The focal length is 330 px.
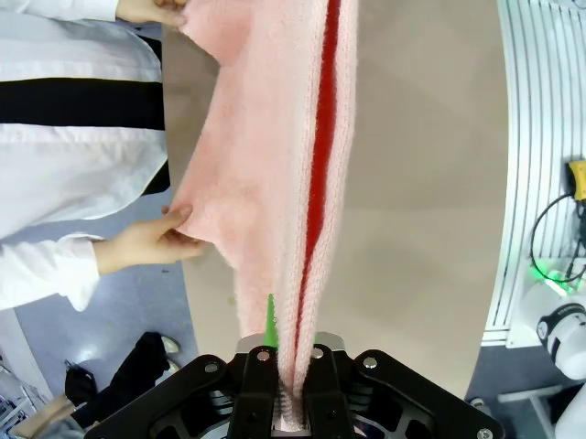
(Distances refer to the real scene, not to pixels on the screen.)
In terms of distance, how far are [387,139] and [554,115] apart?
0.42 meters

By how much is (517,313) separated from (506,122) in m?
0.47

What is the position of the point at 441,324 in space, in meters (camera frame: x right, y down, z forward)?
(0.279, 0.185, 0.557)

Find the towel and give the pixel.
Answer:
(275,164)

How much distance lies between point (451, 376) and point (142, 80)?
2.689 feet

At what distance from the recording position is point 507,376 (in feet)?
5.02

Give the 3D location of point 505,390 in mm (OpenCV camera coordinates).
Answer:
(1311, 1015, 1556)

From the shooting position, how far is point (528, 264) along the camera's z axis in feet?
2.03

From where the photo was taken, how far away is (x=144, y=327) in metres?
1.89

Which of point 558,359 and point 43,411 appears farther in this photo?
point 43,411

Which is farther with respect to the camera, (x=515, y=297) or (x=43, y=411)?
(x=43, y=411)

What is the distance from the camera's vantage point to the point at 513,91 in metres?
0.54

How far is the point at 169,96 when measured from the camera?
547mm

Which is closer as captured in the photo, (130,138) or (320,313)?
(130,138)

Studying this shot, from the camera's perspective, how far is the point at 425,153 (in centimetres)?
48.7

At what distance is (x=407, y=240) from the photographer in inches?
20.89

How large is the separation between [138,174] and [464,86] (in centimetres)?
57.3

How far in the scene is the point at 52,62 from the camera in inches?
12.85
